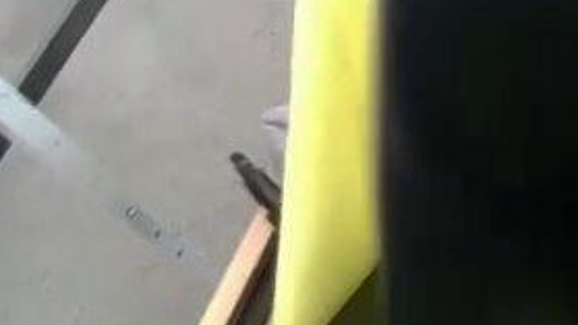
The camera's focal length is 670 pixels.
The camera sees the spot at pixel x=7, y=54 at a depth of 169 centimetres.
Seen from the camera, the spot at pixel x=189, y=36 lies further off than the spot at pixel x=162, y=276 by about 26 centimetres.
The spot at pixel x=17, y=230 has a depth from the camera of 147 centimetres.
The spot at pixel x=88, y=106 lies at roughly 158 centimetres from the camera.
The distance between the camera and the spot at pixel x=143, y=9 comes out to 168 centimetres.
The estimated depth of the spot at pixel x=183, y=168 from the camera is 147 centimetres.
The direct distance between the spot at pixel x=143, y=9 and the spot at pixel x=88, y=106 works out to 28 centimetres.
